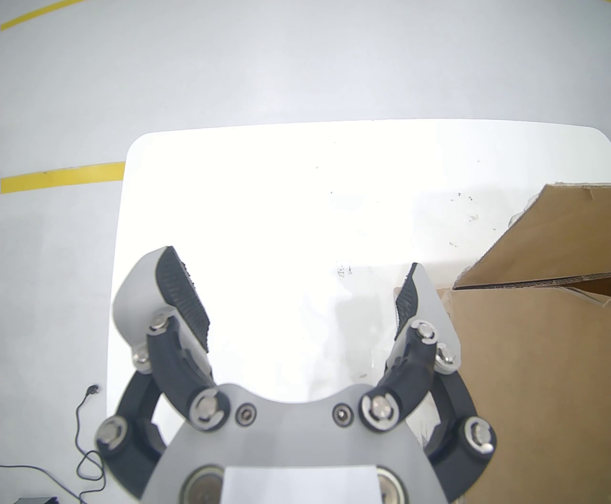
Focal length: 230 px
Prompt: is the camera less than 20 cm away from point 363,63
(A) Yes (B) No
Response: B

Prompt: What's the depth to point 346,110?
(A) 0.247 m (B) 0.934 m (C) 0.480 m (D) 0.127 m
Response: C

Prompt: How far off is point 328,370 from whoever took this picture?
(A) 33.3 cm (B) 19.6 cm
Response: A

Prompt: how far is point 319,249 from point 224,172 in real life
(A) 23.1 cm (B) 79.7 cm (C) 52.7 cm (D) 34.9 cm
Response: A

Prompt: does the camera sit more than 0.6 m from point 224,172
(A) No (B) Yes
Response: A

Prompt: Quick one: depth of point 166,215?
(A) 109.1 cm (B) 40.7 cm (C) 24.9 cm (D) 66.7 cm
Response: B

